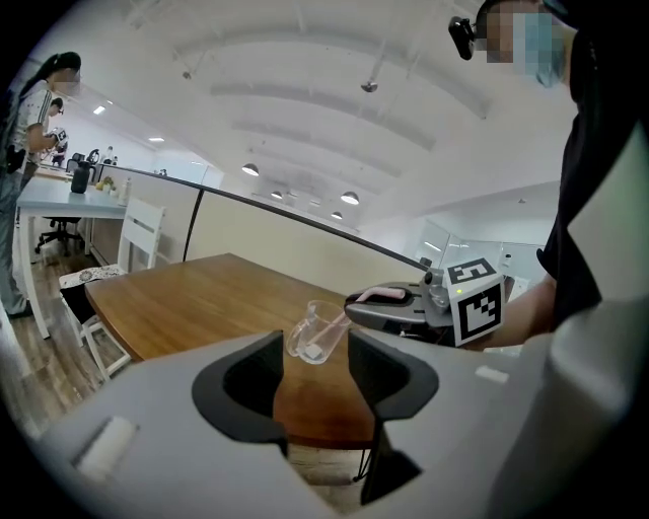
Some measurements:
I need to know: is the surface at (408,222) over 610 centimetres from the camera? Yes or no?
no

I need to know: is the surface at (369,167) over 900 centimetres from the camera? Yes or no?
no

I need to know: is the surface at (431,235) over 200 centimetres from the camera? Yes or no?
yes

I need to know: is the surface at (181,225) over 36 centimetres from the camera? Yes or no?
yes

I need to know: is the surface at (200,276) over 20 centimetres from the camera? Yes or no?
yes

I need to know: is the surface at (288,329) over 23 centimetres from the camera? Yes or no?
yes

